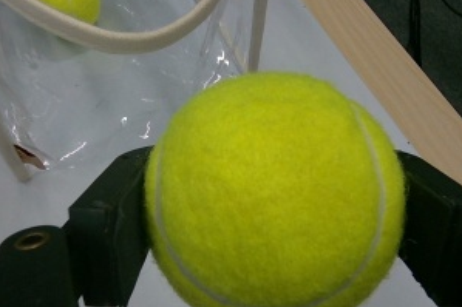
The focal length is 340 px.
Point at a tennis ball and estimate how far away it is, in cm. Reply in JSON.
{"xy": [275, 178], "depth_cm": 6.8}
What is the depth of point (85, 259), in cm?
6.8
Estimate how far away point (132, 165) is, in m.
0.087
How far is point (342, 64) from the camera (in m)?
0.377
